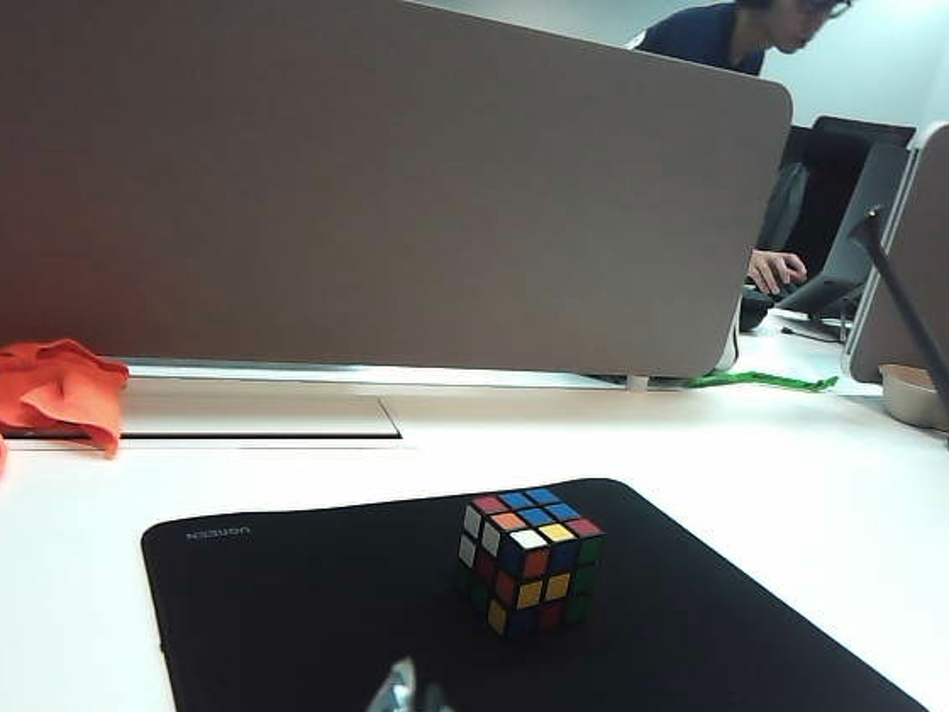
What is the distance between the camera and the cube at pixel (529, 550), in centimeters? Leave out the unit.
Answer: 40.2
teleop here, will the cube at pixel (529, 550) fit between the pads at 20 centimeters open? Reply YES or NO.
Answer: YES
